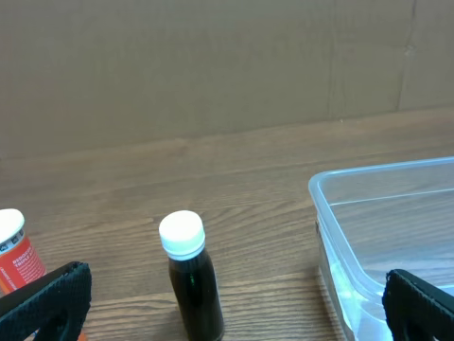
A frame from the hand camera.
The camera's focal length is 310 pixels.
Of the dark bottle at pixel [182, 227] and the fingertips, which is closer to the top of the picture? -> the dark bottle at pixel [182, 227]
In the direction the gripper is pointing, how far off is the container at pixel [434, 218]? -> 217 mm
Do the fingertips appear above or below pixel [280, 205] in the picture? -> below
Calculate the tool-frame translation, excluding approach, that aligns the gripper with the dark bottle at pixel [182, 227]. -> left by 36 mm; down by 53 mm
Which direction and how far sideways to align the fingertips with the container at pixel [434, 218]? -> right by 225 mm
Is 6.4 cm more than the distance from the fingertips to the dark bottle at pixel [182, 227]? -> no
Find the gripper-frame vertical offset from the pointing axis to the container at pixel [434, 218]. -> down by 128 mm
